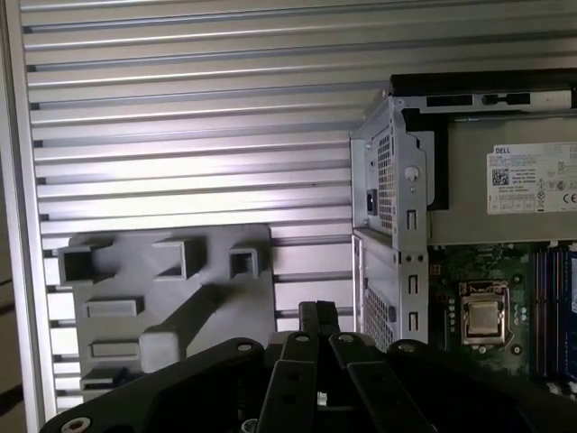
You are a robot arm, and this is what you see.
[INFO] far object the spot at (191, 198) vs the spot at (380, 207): the spot at (191, 198)
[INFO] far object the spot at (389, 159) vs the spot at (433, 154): the spot at (389, 159)
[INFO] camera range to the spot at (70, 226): 38.8cm
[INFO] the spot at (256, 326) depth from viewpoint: 38.2cm
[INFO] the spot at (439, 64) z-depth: 36.2cm
